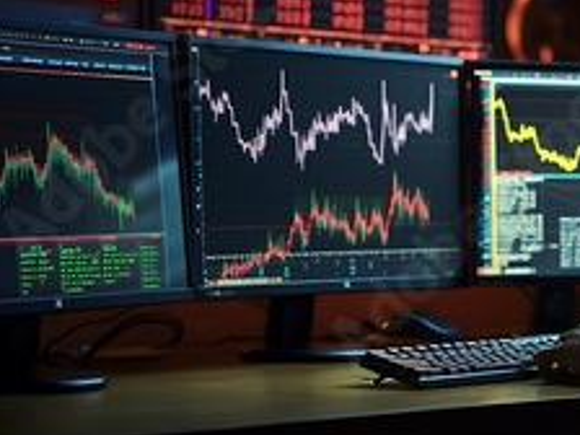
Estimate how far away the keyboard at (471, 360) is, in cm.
211.5
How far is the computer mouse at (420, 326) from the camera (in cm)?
250.2
